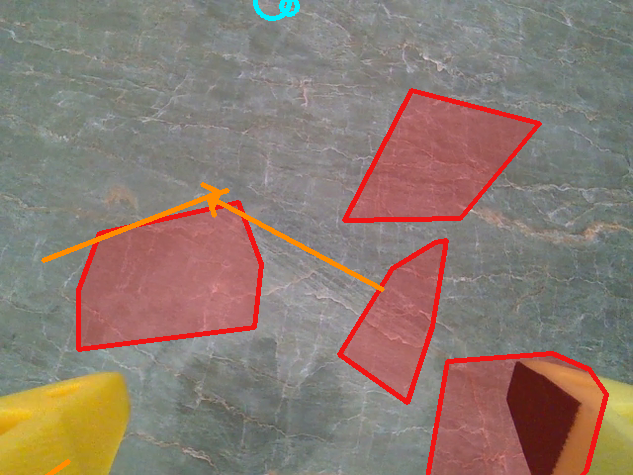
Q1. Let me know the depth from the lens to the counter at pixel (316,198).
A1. 250 mm or so.

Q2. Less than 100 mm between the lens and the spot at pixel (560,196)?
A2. no

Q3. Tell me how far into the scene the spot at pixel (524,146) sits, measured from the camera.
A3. 286 mm.

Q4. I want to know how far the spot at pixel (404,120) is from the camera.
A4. 277 mm from the camera.

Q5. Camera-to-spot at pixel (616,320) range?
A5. 255 mm from the camera.

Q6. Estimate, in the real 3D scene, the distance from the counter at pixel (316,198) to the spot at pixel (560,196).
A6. Roughly 178 mm.

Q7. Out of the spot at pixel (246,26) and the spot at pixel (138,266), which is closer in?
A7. The spot at pixel (138,266) is closest.

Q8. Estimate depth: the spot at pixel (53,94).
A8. It's roughly 245 mm from the lens.

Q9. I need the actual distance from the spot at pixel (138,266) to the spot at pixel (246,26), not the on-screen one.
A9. It's about 188 mm.

